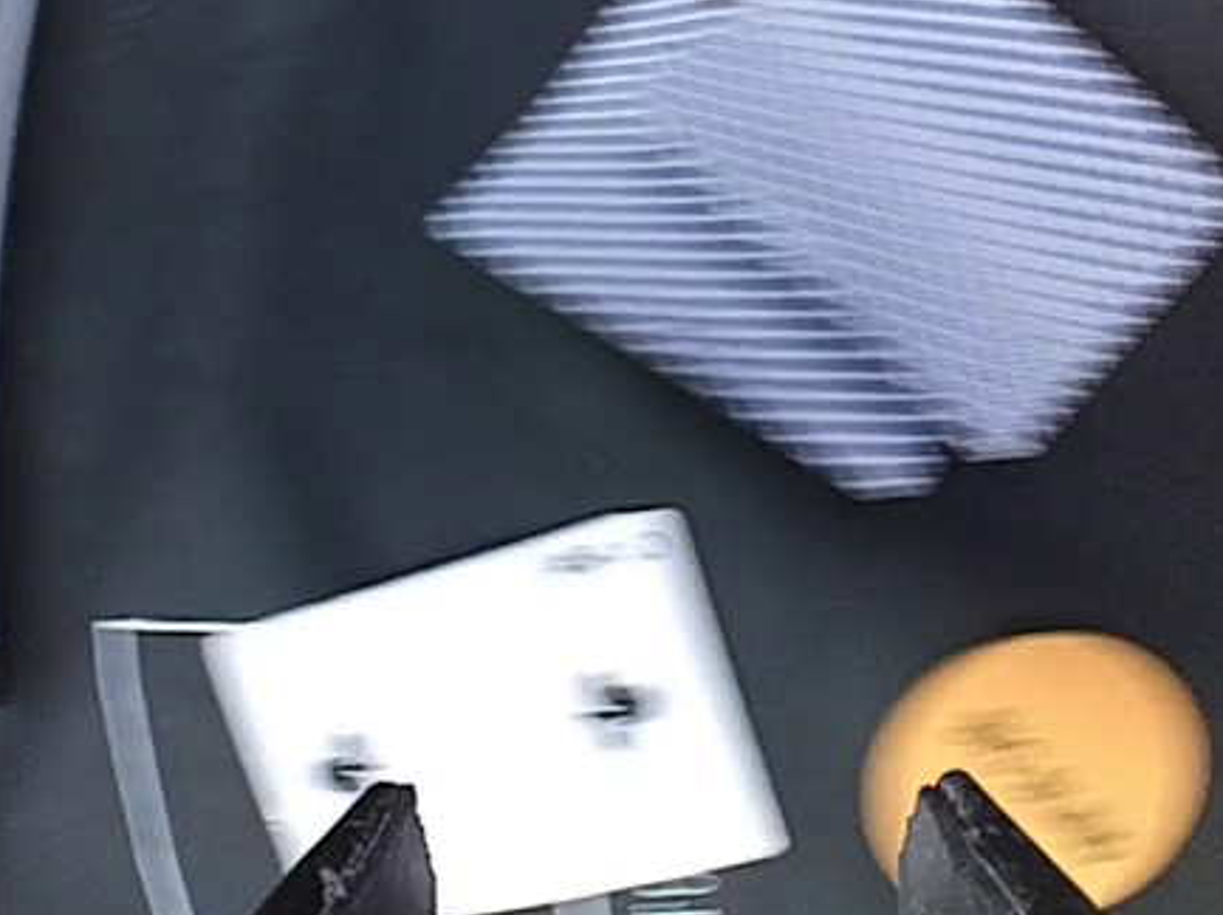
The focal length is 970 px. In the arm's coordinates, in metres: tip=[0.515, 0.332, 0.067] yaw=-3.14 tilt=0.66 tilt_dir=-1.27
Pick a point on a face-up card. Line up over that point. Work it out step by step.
Face-up card: pixel (546, 684)
Going straight down, the gripper lands at: (742, 723)
Gap right in the picture ≈ -0.032 m
Gap up in the picture ≈ 0.005 m
Picture right, in the arm's axes = (cos(yaw), sin(yaw)) = (cos(-3.14), sin(-3.14)) = (-1.000, -0.002)
Picture up, in the arm's axes = (-sin(yaw), cos(yaw)) = (0.002, -1.000)
Move = gap right × picture right + gap up × picture up = -0.032 × (-1.000, -0.002) + 0.005 × (0.002, -1.000) = (0.032, -0.005) m
Target = tip + move = (0.515, 0.332) + (0.032, -0.005) = (0.547, 0.327) m
Distance to move = √(0.032² + (-0.005)²) = 0.032 m
Lined up already (within 0.02 m)? 0.032 ≥ 0.02, so no
